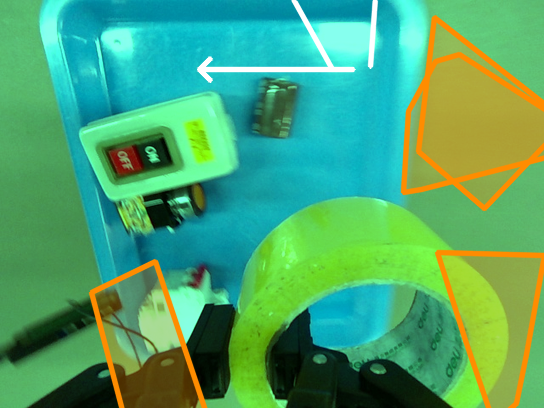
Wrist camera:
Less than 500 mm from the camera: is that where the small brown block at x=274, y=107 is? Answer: Yes.
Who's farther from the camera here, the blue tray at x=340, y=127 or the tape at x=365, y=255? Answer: Of the blue tray at x=340, y=127 and the tape at x=365, y=255, the one farther from the camera is the blue tray.
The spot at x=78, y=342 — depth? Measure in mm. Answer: Along the camera's viewing axis, the spot at x=78, y=342 is 356 mm out.
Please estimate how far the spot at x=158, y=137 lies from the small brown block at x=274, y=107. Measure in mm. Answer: The spot at x=158, y=137 and the small brown block at x=274, y=107 sit about 86 mm from each other.
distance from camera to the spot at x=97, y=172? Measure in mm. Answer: The spot at x=97, y=172 lies at roughly 234 mm from the camera.
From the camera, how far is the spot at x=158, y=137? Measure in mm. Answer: The distance from the camera to the spot at x=158, y=137 is 228 mm.
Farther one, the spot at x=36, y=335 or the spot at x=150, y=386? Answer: Between the spot at x=36, y=335 and the spot at x=150, y=386, the one lying at greater depth is the spot at x=36, y=335.
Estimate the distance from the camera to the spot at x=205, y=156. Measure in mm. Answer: The spot at x=205, y=156 has a depth from the camera of 233 mm.
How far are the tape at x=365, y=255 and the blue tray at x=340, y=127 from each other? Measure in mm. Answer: The distance separating the tape at x=365, y=255 and the blue tray at x=340, y=127 is roughly 190 mm.
